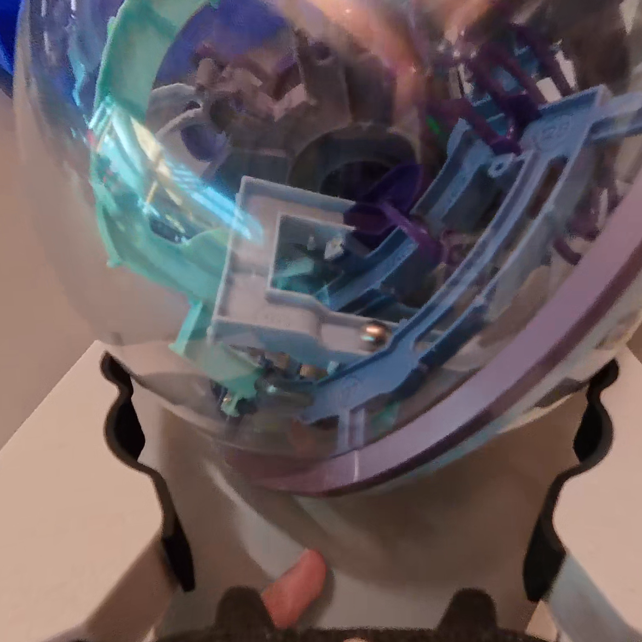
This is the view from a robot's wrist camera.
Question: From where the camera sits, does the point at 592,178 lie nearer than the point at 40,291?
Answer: Yes.

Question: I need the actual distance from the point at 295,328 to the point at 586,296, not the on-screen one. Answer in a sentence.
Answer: The direct distance between the point at 295,328 and the point at 586,296 works out to 4.5 centimeters.

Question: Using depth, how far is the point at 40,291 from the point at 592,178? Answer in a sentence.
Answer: The point at 40,291 and the point at 592,178 are 20.4 centimeters apart.

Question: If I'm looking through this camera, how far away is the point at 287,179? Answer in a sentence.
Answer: Measured from the camera, the point at 287,179 is 8.2 centimeters away.

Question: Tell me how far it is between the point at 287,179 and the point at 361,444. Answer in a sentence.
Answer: The distance separating the point at 287,179 and the point at 361,444 is roughly 4.9 centimeters.

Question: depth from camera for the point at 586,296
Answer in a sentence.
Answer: The range from the camera to the point at 586,296 is 6.1 centimeters.

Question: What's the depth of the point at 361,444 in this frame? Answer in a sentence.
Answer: The distance between the lens and the point at 361,444 is 7.7 centimeters.

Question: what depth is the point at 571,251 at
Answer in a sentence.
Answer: The camera is separated from the point at 571,251 by 6.4 centimeters.

